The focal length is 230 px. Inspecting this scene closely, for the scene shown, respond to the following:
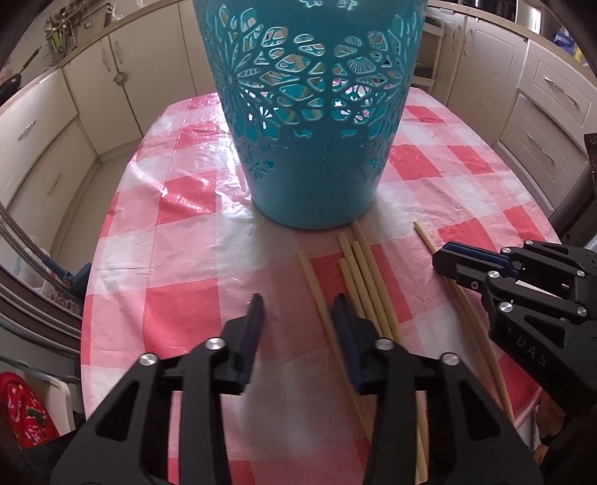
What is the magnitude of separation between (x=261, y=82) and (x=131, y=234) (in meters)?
0.166

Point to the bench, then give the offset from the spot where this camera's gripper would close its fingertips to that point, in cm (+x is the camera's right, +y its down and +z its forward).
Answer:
[179, 320], offset (-7.4, 1.5, -0.4)

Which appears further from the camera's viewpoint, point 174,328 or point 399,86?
point 174,328

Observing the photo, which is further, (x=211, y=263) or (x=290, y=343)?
(x=211, y=263)

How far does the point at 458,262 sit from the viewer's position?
0.381 ft

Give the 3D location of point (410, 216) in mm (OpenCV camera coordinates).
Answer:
(92, -21, 170)

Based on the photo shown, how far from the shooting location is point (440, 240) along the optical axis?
0.514 ft

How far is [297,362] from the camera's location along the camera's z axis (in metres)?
0.113

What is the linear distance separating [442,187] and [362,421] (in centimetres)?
21.1

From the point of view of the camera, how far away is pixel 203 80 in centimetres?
83.9

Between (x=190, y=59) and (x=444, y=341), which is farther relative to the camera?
(x=190, y=59)

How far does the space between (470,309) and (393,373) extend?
0.361ft

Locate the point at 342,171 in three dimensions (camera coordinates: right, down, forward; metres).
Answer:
(0.025, -0.038, 0.119)

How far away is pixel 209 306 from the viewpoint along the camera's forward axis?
0.134 m

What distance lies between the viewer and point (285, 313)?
13.1 cm

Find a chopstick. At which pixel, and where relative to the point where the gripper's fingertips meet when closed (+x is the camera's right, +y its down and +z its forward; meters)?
(311,276), offset (0.010, -0.013, 0.014)

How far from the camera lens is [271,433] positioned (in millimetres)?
86

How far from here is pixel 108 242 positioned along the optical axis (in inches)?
6.19

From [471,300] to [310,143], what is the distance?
15.2cm
